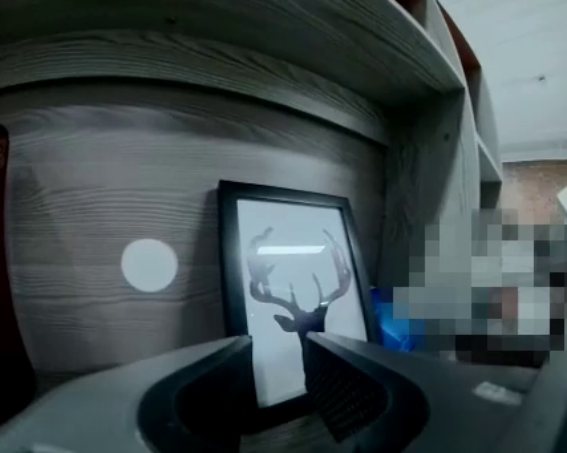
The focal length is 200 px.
Between point (210, 330) and point (425, 125), the greater distance from the camera belongs to point (425, 125).
The 3D distance between point (368, 330) and point (144, 132) comes to 0.284 m.
Looking at point (144, 132) and point (368, 330), what sits nearer the lens is point (144, 132).
The camera is separated from point (244, 322) by 0.137 m.
From point (239, 272) to point (251, 307) it is 0.028 m.
From where the picture was taken, point (251, 307) is about 0.143 m away.
